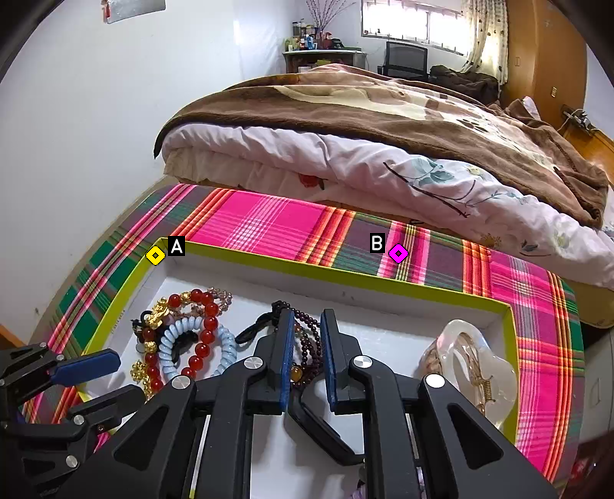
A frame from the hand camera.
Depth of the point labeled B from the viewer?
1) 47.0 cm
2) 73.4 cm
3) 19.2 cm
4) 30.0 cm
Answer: 3)
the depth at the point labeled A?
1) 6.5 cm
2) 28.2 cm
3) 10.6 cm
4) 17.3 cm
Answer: 4)
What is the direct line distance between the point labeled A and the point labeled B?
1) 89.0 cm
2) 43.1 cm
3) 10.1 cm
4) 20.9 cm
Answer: 4)
